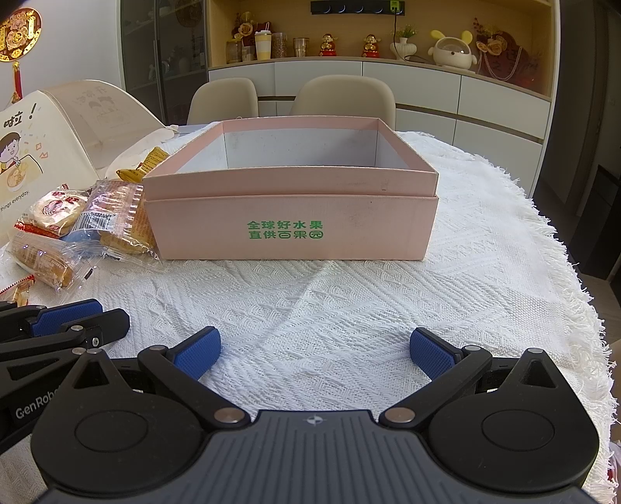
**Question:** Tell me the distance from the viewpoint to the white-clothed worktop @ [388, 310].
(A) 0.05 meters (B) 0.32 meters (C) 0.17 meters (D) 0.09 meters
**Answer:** C

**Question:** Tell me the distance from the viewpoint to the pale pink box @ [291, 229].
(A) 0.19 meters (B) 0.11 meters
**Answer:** A

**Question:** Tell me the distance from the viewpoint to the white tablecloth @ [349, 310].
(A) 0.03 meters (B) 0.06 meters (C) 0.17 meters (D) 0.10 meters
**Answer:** C

